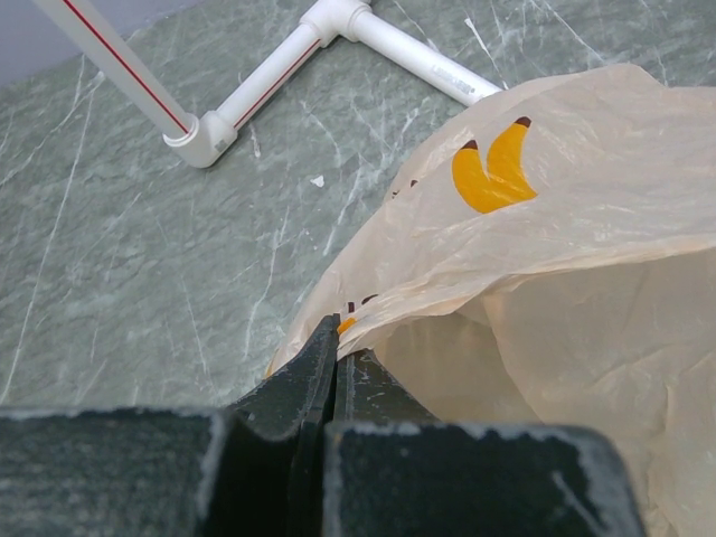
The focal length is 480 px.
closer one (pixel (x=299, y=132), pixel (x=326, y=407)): Pixel (x=326, y=407)
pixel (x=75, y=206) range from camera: 47 centimetres
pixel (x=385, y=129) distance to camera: 42 centimetres
